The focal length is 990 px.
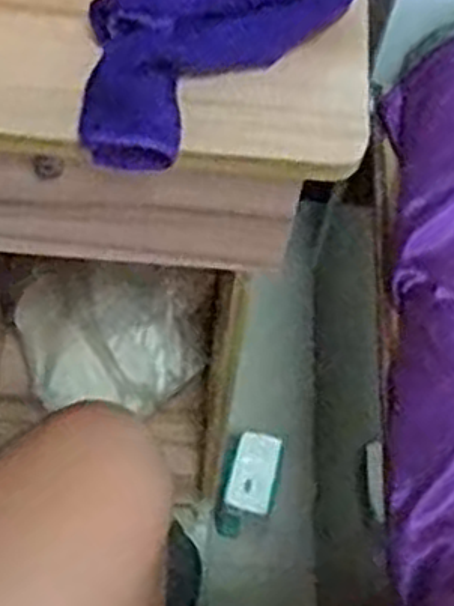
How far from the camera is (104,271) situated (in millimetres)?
1104

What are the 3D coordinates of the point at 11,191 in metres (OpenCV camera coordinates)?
(-0.120, -0.062, 0.551)

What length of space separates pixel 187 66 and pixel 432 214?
0.370 m

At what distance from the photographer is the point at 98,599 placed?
0.576m

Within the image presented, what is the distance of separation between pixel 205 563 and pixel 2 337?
0.363 meters

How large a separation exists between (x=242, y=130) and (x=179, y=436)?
0.692 m

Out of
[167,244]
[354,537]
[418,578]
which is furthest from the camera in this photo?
[354,537]

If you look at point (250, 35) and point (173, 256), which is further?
point (173, 256)

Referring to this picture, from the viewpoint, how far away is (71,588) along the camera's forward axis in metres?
0.571

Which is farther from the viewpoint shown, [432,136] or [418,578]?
[432,136]

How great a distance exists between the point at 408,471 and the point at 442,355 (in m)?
0.099

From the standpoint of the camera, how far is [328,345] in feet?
4.197

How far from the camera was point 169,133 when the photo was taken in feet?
1.563

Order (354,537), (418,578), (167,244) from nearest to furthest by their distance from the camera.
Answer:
(167,244) → (418,578) → (354,537)

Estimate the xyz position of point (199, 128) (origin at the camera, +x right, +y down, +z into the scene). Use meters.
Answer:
(-0.014, -0.086, 0.494)

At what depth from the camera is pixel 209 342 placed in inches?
45.57

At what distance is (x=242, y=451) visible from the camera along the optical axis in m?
1.067

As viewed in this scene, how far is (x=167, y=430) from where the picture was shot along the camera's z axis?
3.760 ft

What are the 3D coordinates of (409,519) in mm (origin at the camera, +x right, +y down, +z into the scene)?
(131, 156, 715)

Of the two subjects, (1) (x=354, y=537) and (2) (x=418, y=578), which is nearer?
(2) (x=418, y=578)

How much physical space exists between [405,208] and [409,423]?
0.182 meters

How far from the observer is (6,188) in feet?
1.797

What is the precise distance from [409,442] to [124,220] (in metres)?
0.321
